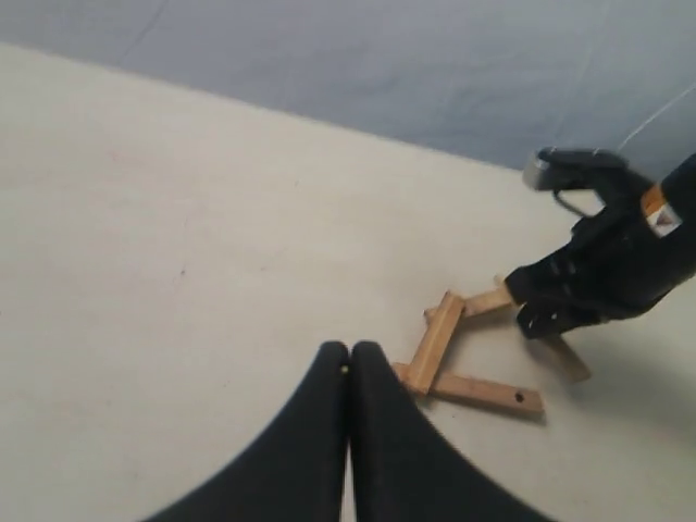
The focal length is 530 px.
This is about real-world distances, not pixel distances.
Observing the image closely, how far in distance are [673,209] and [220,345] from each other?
286 mm

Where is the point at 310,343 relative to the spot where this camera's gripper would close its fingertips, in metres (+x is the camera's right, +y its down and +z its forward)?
(-0.026, 0.042, 0.252)

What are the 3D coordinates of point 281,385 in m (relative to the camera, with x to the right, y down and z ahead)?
(-0.040, 0.093, 0.334)

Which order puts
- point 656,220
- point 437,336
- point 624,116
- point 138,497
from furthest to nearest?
point 624,116
point 437,336
point 656,220
point 138,497

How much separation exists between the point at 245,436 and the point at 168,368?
0.062 meters

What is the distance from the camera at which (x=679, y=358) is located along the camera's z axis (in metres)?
0.531

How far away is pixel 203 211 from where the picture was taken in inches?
17.63

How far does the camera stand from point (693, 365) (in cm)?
53.0

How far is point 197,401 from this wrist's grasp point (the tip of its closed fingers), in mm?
213

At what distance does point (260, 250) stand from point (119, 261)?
0.351ft

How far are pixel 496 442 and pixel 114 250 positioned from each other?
291 millimetres

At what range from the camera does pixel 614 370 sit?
47.6 centimetres

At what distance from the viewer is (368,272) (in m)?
0.462

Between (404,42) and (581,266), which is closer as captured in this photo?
(581,266)

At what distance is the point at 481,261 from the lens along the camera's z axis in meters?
0.546

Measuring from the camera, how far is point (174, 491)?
0.263m

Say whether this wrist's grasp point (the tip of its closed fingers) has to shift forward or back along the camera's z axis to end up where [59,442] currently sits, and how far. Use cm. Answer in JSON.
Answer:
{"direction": "forward", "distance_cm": 14.2}

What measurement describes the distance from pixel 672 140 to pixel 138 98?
937 millimetres

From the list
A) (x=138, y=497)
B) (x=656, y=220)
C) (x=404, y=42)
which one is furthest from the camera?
(x=404, y=42)

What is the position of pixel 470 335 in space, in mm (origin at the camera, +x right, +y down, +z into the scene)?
(102, 81, 442)

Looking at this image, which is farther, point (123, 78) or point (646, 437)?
point (123, 78)

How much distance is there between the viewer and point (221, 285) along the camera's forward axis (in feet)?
1.263

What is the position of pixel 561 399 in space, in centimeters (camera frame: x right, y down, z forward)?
(16.7, 12.6, 41.9)

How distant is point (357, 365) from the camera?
0.102 m

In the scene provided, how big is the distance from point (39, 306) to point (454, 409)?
0.889ft

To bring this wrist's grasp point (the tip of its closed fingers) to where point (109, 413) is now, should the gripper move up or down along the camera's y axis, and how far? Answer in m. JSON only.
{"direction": "down", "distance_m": 0.060}

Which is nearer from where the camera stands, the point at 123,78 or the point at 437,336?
the point at 437,336
